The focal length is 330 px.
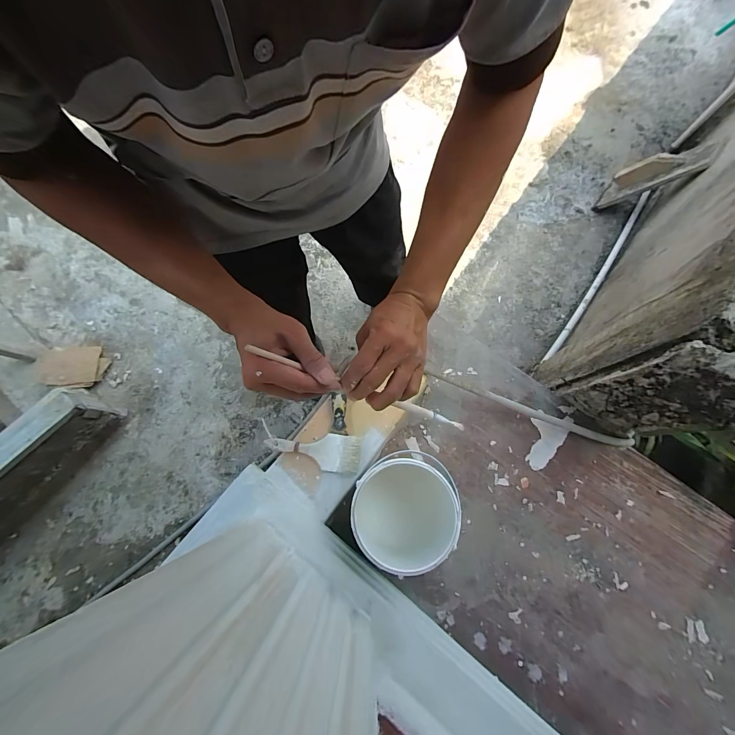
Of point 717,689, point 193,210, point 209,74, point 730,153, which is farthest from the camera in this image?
point 730,153

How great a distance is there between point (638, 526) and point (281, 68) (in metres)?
1.00

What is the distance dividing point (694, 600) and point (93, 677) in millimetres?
1048

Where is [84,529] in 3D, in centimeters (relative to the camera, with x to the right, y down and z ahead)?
(-95.2, 54.3, 111.9)

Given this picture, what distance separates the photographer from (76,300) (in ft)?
4.47

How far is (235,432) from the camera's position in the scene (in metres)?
1.19

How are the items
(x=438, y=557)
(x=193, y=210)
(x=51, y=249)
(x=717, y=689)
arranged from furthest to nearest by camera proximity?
(x=51, y=249), (x=717, y=689), (x=438, y=557), (x=193, y=210)

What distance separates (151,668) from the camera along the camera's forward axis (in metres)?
0.25

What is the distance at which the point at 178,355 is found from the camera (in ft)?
4.17

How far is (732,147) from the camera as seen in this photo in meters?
1.00

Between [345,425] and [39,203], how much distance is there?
21.21 inches

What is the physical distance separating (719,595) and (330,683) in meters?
0.87

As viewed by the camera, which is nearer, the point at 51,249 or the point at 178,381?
the point at 178,381

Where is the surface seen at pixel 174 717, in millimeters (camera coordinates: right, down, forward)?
(-137, 249, 237)

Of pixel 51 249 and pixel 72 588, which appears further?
pixel 51 249

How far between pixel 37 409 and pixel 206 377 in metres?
0.47

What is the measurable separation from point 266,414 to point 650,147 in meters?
2.02

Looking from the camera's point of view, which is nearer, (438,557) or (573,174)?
(438,557)

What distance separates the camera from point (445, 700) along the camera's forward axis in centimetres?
56.5

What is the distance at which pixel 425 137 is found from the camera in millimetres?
1578

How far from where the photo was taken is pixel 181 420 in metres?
1.21

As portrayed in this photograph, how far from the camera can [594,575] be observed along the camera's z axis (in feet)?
2.35

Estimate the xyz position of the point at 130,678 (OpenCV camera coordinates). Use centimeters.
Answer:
(-16.7, 21.9, 23.4)
